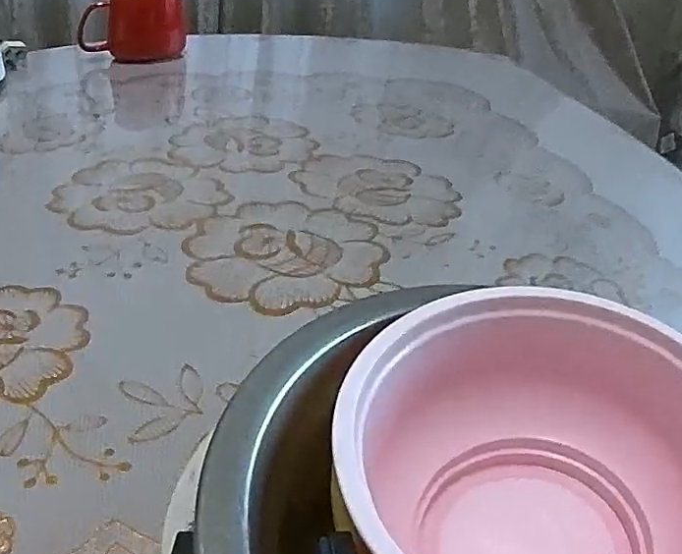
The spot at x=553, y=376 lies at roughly 0.17 m from the camera.
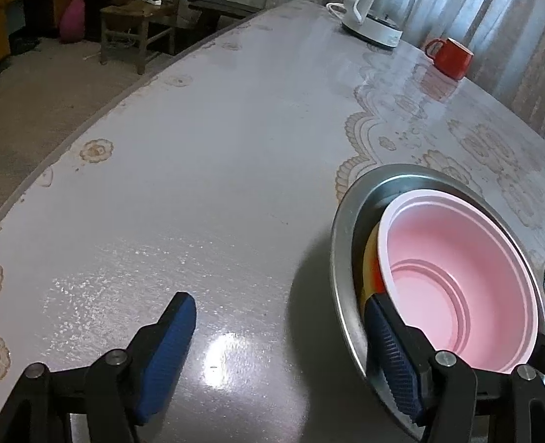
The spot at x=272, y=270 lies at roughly 0.17 m from the camera.
